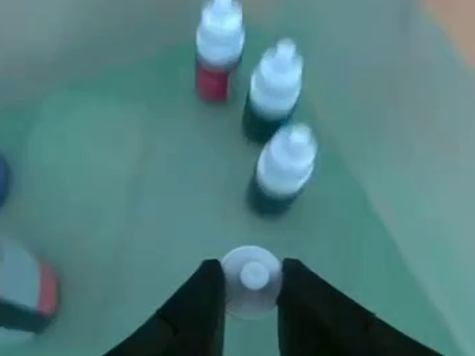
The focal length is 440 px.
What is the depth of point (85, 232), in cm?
17.2
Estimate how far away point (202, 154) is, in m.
0.184
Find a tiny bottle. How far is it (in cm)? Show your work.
Position in the image: (275, 79)
Edge pixels: (250, 86), (298, 96)
Span in the image = √((298 − 250)² + (96 − 86)²) = 49 px
Physical span ≈ 1.7 cm
Distance = focal length × physical span ÷ span in the image = 440 × 1.7 ÷ 49 = 15.3 cm
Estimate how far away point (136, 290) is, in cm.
16.5
